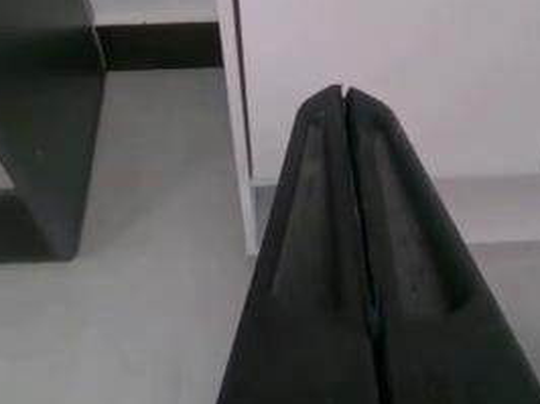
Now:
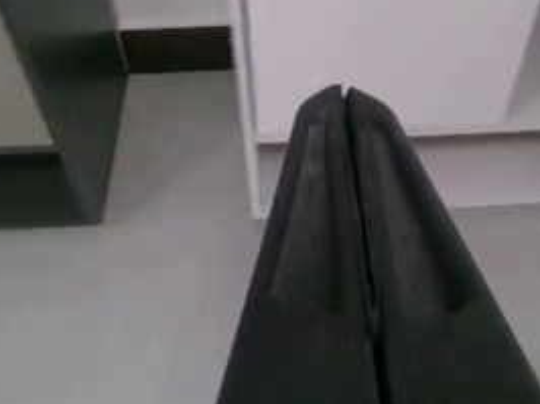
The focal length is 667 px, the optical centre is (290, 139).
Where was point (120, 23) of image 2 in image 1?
[96, 18]
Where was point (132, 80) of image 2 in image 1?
[111, 78]
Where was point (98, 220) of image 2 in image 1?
[71, 253]
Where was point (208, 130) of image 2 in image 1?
[196, 143]
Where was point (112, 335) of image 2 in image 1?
[90, 394]
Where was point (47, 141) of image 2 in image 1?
[8, 181]
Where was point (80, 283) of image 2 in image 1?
[53, 329]
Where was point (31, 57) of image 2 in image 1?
out of view
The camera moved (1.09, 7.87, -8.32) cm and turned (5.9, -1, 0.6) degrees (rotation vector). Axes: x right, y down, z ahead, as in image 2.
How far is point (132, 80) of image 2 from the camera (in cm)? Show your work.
In image 1: (111, 78)
Lens distortion: small
Without the rotation = (111, 78) rotated by (-5.9, 1, -0.6) degrees = (124, 149)
Disparity in y = 149 - 80 = 69 px
Pixels from centre = 149 - 139 = 10 px
Depth = (focal length · move down - pixels from centre · move ahead) / disparity = (667 · 7.87 - 10 · (-8.32)) / 69 = (5249.29 - (-83.2)) / 69 = 5332.49 / 69 = 77.3 cm
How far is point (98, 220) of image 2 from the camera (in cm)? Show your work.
In image 1: (71, 253)
Lens distortion: small
Without the rotation = (71, 253) rotated by (-5.9, 1, -0.6) degrees = (80, 327)
Disparity in y = 327 - 220 = 107 px
Pixels from centre = 327 - 139 = 188 px
Depth = (focal length · move down - pixels from centre · move ahead) / disparity = (667 · 7.87 - 188 · (-8.32)) / 107 = (5249.29 - (-1564.16)) / 107 = 6813.45 / 107 = 63.7 cm
